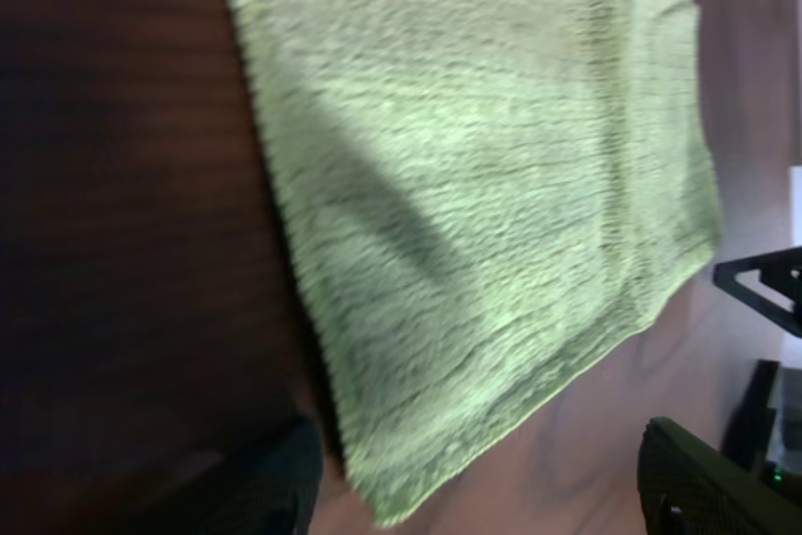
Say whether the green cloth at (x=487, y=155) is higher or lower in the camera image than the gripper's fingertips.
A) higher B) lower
A
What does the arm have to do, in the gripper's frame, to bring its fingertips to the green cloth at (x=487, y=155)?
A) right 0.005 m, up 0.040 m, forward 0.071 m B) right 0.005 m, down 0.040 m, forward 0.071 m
A
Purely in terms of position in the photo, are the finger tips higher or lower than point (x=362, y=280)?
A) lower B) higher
A
